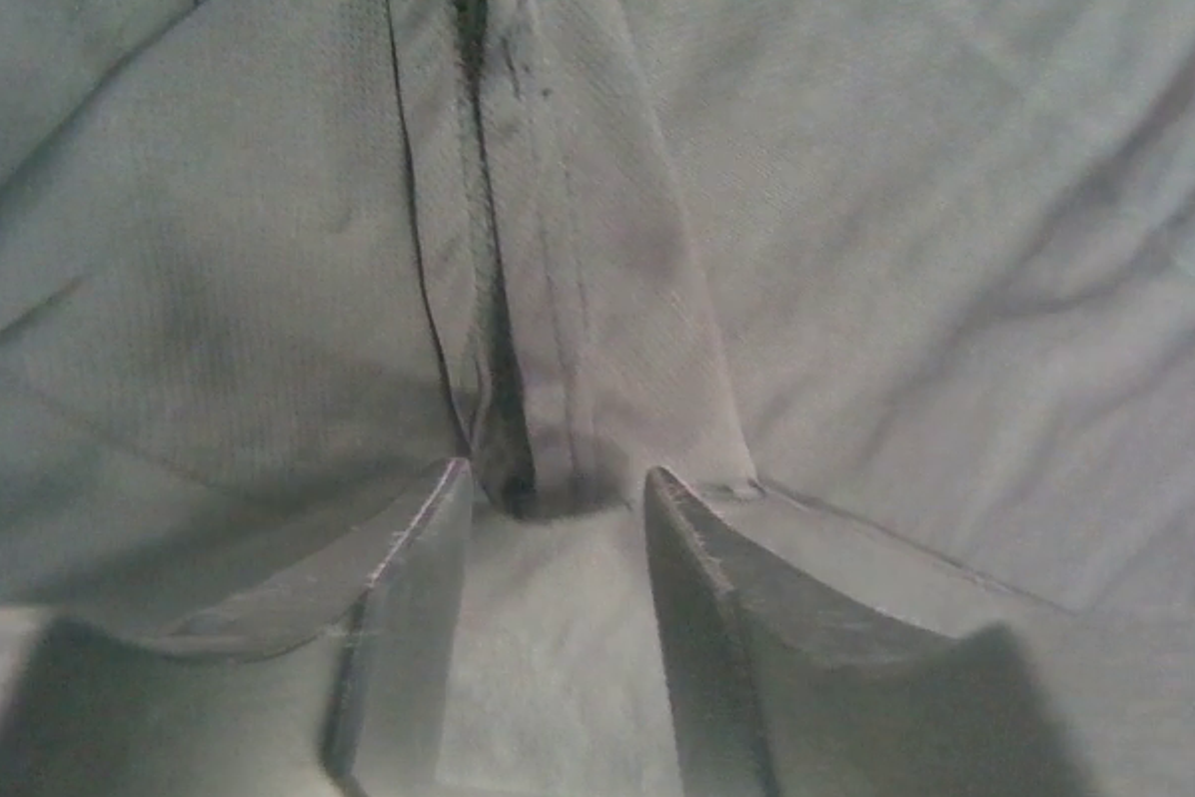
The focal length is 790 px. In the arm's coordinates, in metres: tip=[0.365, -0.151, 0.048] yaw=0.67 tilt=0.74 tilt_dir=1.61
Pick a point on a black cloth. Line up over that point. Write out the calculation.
Black cloth: pixel (514, 298)
Spot straight below the gripper: (496, 436)
Gap right in the picture ~ 0.003 m
Gap up in the picture ~ 0.031 m
Picture right, in the arm's axes = (cos(yaw), sin(yaw)) = (cos(0.67), sin(0.67)) = (0.784, 0.621)
Picture up, in the arm's axes = (-sin(yaw), cos(yaw)) = (-0.621, 0.784)
Move = gap right * picture right + gap up * picture up = 0.003 * (0.784, 0.621) + 0.031 * (-0.621, 0.784) = (-0.017, 0.026) m
Target = tip + move = (0.365, -0.151) + (-0.017, 0.026) = (0.348, -0.125) m
Length of the move = sqrt((-0.017)**2 + 0.026**2) = 0.031 m
Lined up before moving (within 0.02 m)? 0.031 >= 0.02, so no
